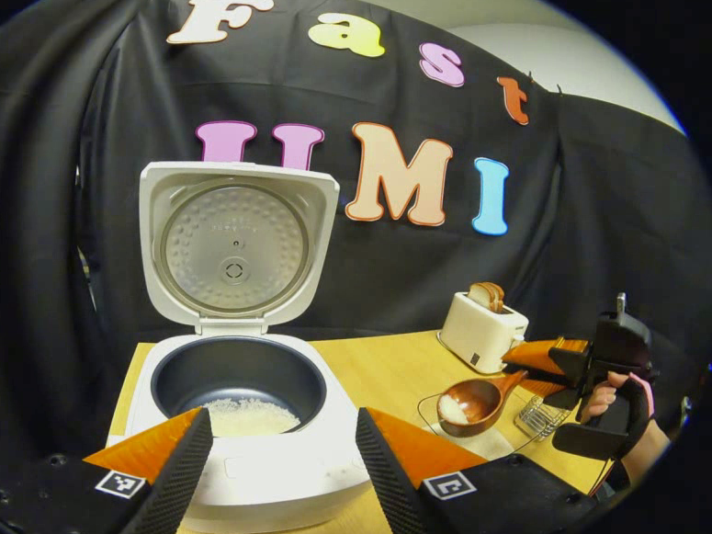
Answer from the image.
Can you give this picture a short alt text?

A gripper faces an open rice cooker on a table, with colorful letters on a black curtain behind it.

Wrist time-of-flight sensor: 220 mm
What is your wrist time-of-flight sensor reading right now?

It reads 220 mm.

How far does the camera sit from pixel (327, 105)? Answer in a sentence.

I'd estimate 63.3 cm.

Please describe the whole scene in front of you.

An open white rice cooker with rice in its dark pot sits on a light wooden table, between the orange-tipped jaws of my gripper. To the right, a hand holds another gripper near a wooden ladle, with a white toaster holding bread behind it. Colorful letters hang on a black curtain in the background.

the depth at pixel (125, 277)? Tell me briefly.

Approximately 50.7 cm.

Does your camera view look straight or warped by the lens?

Warped, with a wide fisheye look.

Depth to the white toaster seen at (483, 326), please. Answer in a sentence.

I'd say 63.3 cm.

